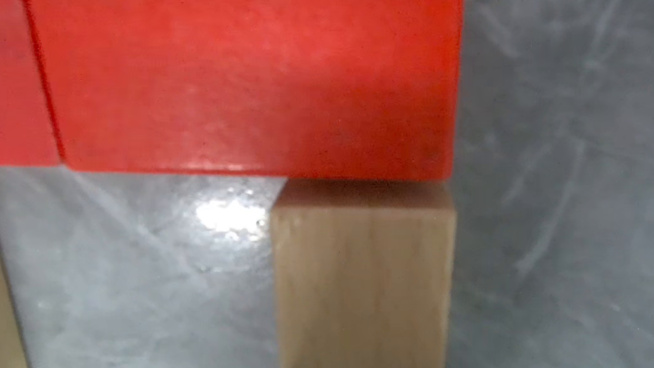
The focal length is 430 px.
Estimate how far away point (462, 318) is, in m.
0.09
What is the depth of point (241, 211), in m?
0.08
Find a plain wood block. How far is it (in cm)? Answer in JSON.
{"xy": [361, 239], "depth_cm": 6.6}
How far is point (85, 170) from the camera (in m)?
0.07
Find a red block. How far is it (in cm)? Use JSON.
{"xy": [218, 63], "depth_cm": 6.0}
